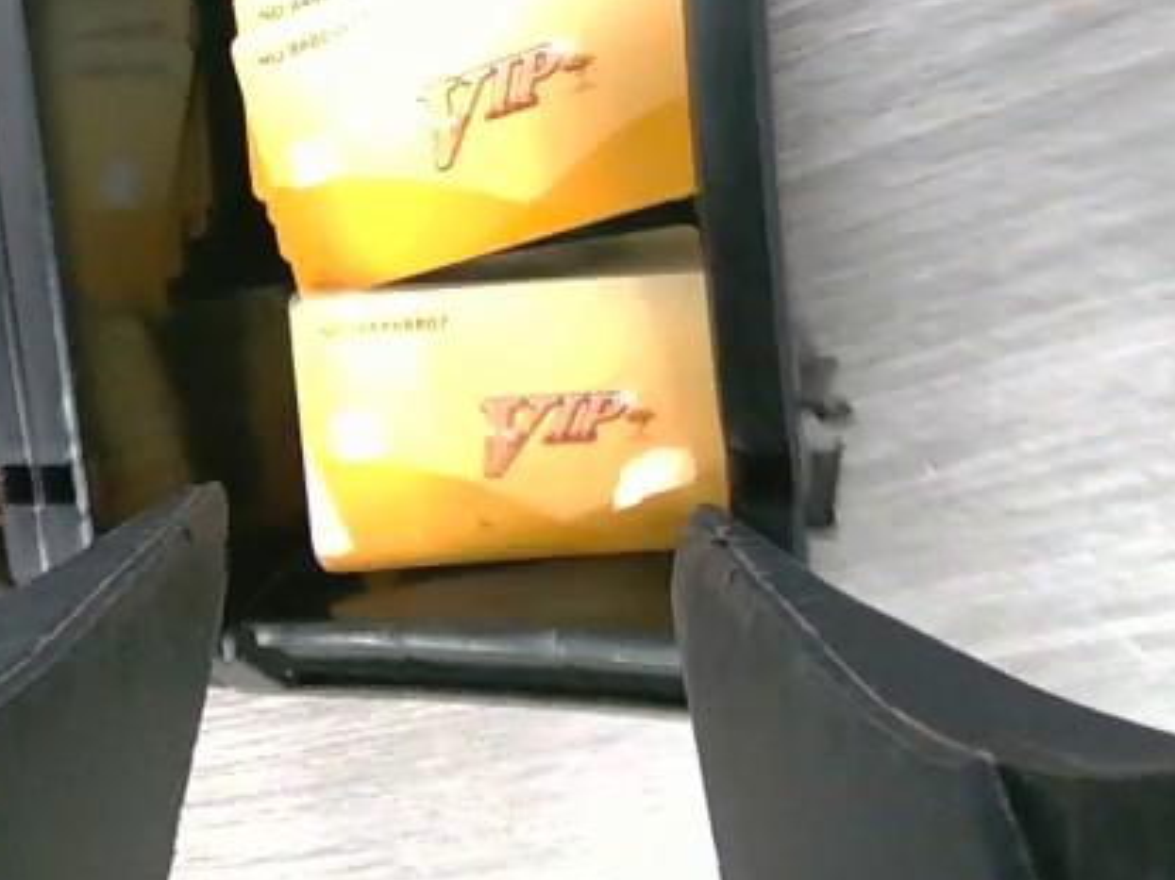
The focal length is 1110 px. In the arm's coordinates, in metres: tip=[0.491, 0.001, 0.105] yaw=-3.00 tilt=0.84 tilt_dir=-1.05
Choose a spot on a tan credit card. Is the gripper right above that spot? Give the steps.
Tan credit card: at (508, 417)
Spot straight below the gripper: (587, 447)
Offset right in the image ≈ -0.015 m
Offset up in the image ≈ 0.005 m
Image right, in the arm's axes = (cos(yaw), sin(yaw)) = (cos(-3.00), sin(-3.00)) = (-0.990, -0.141)
Image up, in the arm's axes = (-sin(yaw), cos(yaw)) = (0.141, -0.990)
Move = offset right × image right + offset up × image up = -0.015 × (-0.990, -0.141) + 0.005 × (0.141, -0.990) = (0.016, -0.003) m
New position = tip + move = (0.491, 0.001) + (0.016, -0.003) = (0.507, -0.002) m
Length of the move = √(0.016² + (-0.003)²) = 0.016 m
Lined up (within 0.02 m)? 0.016 < 0.02, so yes
